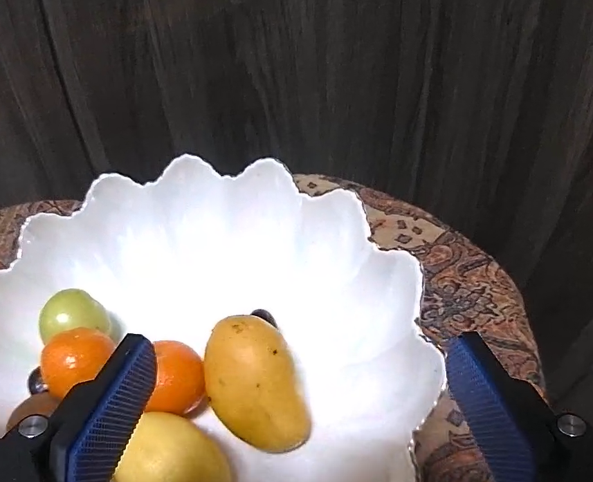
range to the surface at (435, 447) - 21.2cm
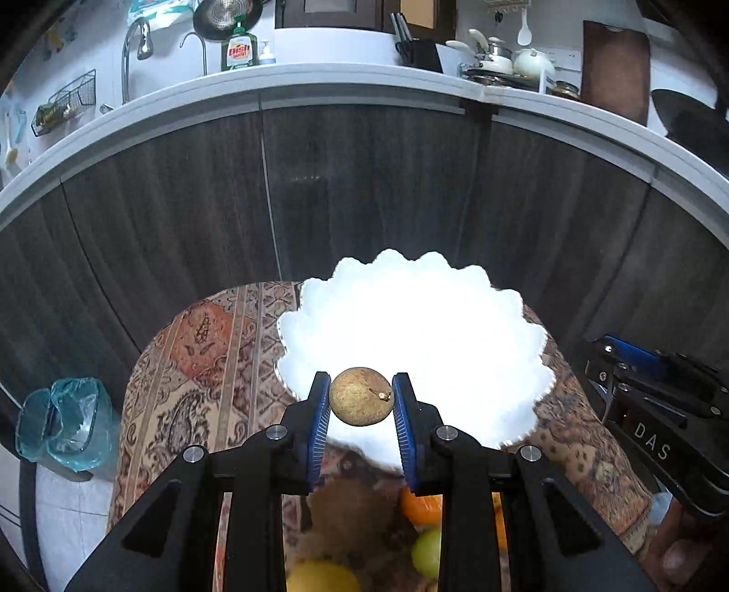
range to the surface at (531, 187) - 41.0cm
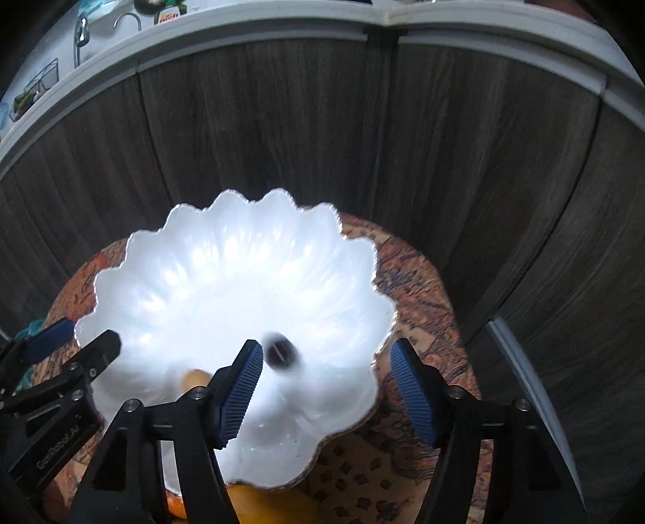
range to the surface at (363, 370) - 14.9cm
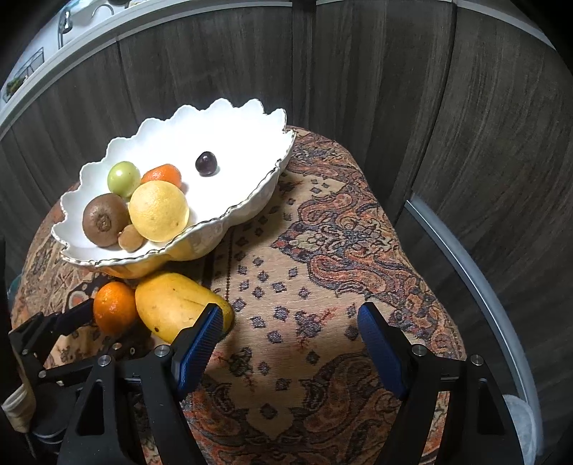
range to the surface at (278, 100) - 47.9cm
